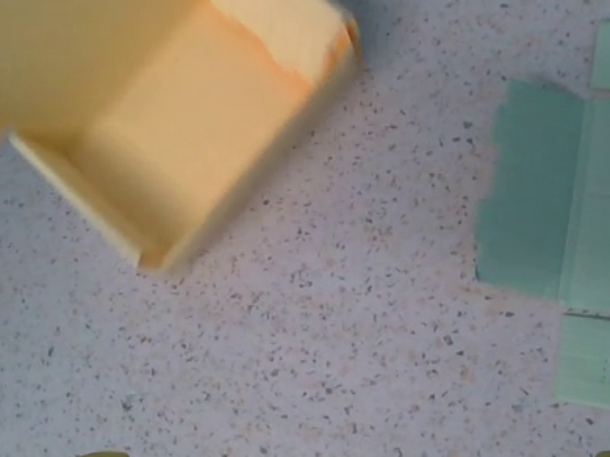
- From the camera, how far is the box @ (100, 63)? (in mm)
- about 352 mm
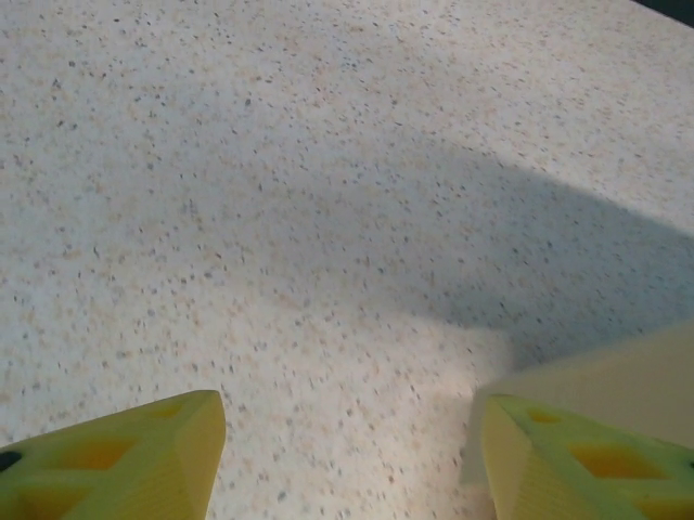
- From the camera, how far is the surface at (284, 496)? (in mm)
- about 197 mm
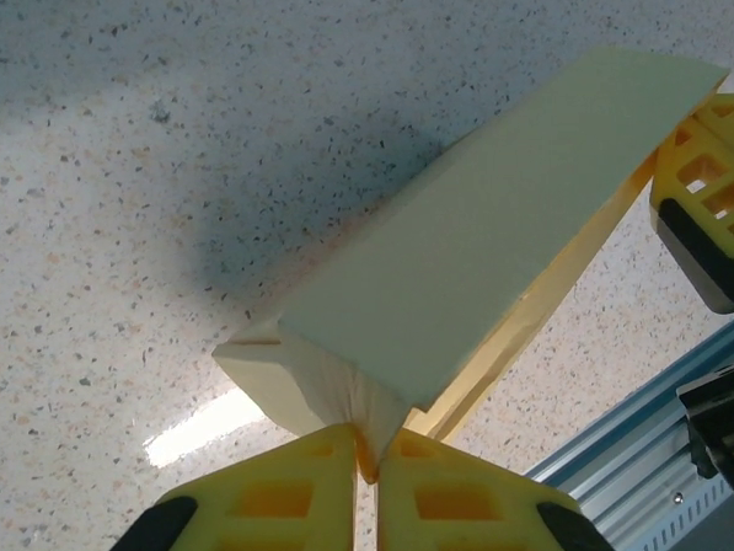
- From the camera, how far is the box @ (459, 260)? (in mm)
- about 94 mm
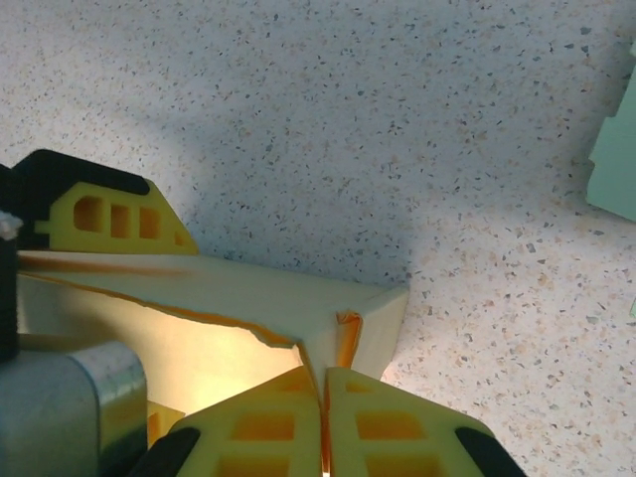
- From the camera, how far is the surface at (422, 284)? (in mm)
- about 200 mm
